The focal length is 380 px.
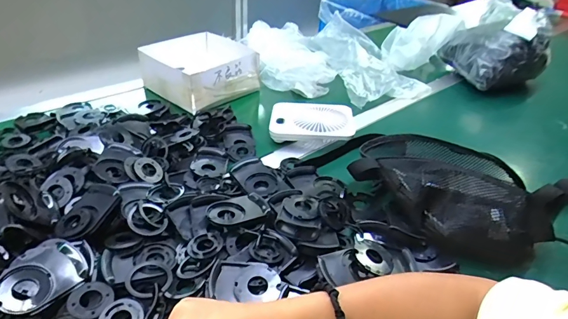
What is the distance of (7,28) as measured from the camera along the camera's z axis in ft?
4.97

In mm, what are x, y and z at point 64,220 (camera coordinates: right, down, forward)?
(-278, 78, 480)

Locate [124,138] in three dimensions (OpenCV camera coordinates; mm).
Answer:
(-266, -35, 633)

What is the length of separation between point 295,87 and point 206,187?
413mm

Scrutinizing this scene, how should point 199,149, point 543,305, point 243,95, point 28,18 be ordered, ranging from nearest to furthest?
1. point 543,305
2. point 199,149
3. point 243,95
4. point 28,18

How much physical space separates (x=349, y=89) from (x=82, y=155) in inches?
22.54

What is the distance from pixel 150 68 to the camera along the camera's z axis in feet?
2.78

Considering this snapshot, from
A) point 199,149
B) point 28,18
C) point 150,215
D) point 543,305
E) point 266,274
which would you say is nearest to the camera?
point 543,305

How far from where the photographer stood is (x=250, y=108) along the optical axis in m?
0.93

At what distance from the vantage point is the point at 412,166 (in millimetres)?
565

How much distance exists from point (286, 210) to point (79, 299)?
0.26 metres

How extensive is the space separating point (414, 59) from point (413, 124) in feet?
0.69

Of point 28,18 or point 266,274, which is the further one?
point 28,18

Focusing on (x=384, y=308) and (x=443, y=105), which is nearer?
(x=384, y=308)

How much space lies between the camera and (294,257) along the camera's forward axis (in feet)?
1.55

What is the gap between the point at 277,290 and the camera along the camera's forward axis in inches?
17.04

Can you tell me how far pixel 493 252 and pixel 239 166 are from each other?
0.38 meters

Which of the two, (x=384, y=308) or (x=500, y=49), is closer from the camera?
(x=384, y=308)

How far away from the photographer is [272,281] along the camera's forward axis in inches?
17.39

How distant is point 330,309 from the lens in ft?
1.14

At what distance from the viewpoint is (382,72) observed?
910mm

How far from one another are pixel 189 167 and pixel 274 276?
263mm

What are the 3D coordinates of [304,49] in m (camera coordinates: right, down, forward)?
(0.053, -0.290, 1.002)
